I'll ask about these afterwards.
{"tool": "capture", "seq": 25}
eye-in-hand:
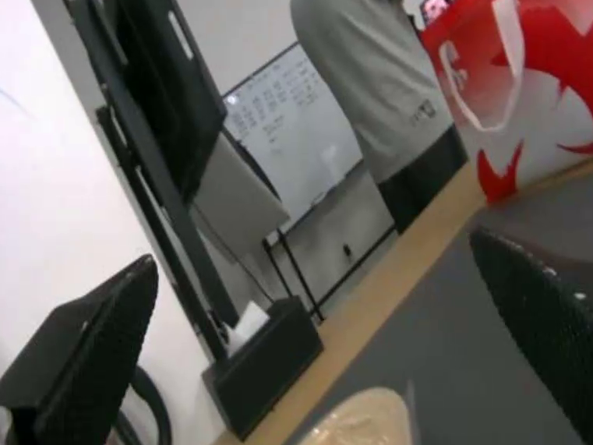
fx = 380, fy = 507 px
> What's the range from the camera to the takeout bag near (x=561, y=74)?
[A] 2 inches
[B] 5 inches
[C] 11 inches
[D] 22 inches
D
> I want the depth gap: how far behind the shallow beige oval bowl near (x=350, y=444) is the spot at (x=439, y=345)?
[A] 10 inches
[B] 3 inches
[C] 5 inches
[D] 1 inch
C
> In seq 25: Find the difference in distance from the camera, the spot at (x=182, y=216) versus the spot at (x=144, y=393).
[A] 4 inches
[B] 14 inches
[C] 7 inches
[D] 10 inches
D
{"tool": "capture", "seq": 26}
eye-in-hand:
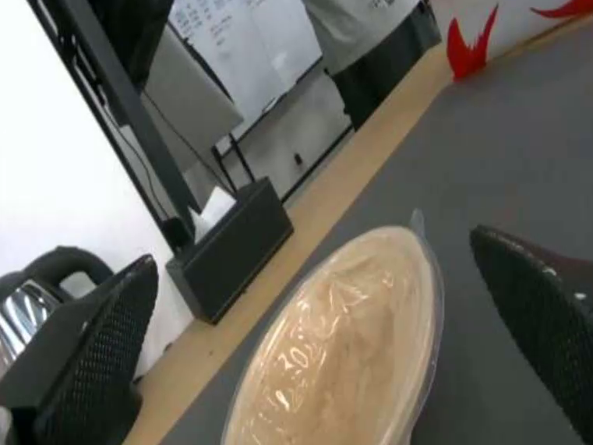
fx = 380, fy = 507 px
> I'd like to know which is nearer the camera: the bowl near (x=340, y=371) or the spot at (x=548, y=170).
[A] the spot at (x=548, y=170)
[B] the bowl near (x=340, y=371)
B
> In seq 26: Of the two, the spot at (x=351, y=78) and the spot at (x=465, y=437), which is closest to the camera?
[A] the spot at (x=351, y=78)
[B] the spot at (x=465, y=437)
B
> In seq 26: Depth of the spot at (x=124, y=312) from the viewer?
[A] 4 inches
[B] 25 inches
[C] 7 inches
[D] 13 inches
A
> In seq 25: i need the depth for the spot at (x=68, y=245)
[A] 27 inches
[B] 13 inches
A
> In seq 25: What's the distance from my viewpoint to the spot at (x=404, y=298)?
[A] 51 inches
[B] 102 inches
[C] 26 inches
C
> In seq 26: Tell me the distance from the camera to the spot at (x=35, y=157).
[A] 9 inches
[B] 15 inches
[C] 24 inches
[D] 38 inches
C
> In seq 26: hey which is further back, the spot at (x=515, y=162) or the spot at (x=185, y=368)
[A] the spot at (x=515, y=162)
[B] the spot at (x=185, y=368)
B
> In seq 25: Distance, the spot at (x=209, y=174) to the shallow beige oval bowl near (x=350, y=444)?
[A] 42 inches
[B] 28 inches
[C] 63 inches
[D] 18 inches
C
